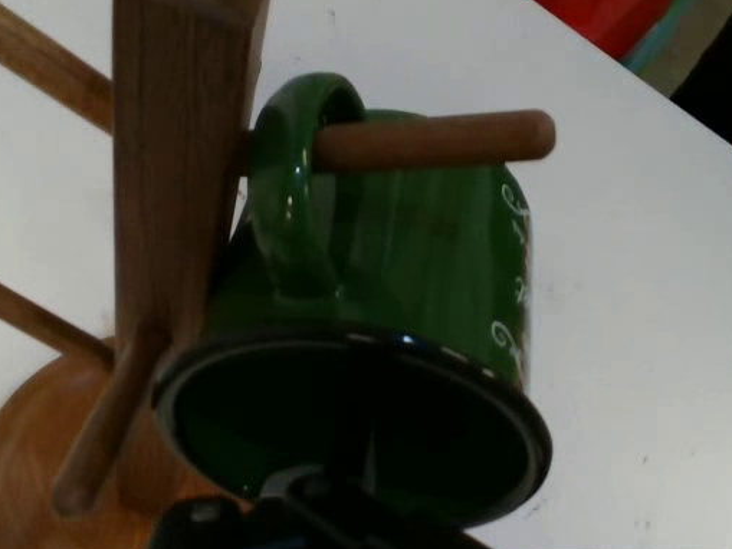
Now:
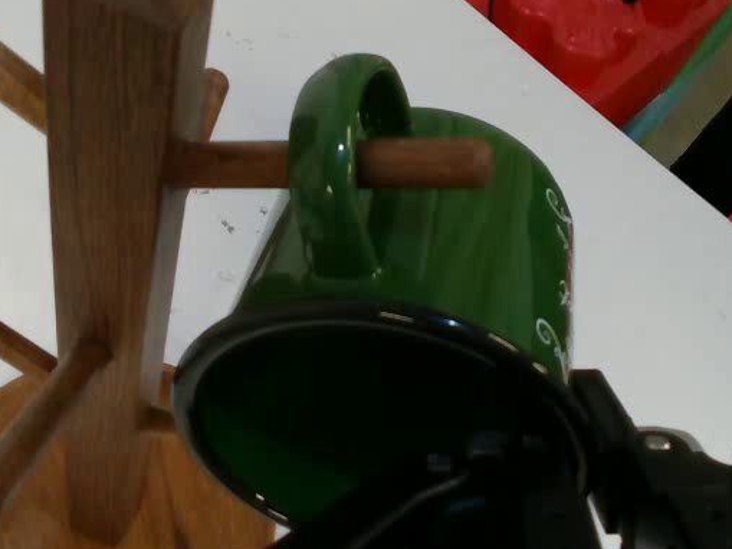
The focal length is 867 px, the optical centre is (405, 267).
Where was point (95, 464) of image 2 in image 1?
[151, 443]
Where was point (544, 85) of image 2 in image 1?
[545, 26]
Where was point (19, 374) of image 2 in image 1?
[58, 355]
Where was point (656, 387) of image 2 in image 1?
[677, 323]
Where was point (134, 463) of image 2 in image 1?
hidden
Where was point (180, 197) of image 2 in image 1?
[238, 184]
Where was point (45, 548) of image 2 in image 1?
[99, 524]
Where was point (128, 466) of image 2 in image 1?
hidden
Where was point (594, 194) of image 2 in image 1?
[603, 134]
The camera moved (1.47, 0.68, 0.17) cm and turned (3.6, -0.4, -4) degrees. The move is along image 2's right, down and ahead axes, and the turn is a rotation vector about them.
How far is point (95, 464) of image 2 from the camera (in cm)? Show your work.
Same point in image 1: (151, 443)
Lens distortion: small
With the camera's turn undone = (151, 443) rotated by (-3.6, 0.4, 4) degrees = (140, 482)
Disparity in x = 140 - 95 = 45 px
Pixels from centre = 140 - 405 = -265 px
Depth = (focal length · move right - pixels from centre · move ahead) / disparity = (867 · 1.47 - (-265) · 0.17) / 45 = (1274.49 - (-45.05)) / 45 = 1319.54 / 45 = 29.3 cm
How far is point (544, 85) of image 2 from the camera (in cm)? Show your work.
Same point in image 1: (545, 26)
Lens distortion: small
With the camera's turn undone = (545, 26) rotated by (-3.6, 0.4, 4) degrees = (563, 94)
Disparity in x = 563 - 544 = 19 px
Pixels from centre = 563 - 405 = 158 px
Depth = (focal length · move right - pixels from centre · move ahead) / disparity = (867 · 1.47 - 158 · 0.17) / 19 = (1274.49 - 26.86) / 19 = 1247.63 / 19 = 65.7 cm
